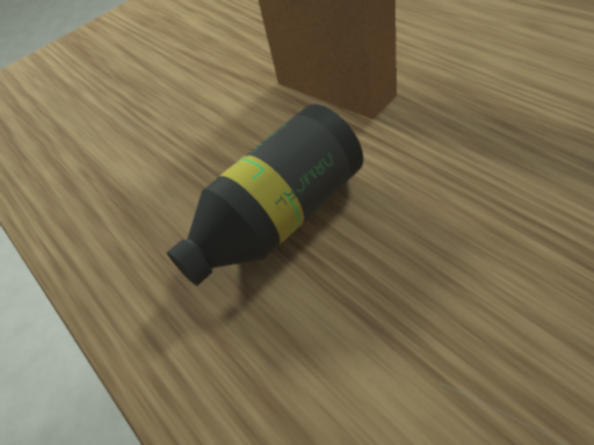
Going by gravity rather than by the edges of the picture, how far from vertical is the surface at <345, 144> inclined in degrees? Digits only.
34
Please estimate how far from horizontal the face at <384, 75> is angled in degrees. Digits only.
90
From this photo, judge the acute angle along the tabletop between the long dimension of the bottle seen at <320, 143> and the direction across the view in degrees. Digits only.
46
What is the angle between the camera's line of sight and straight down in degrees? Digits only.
40
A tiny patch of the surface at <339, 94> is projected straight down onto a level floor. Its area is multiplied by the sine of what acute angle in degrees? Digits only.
0
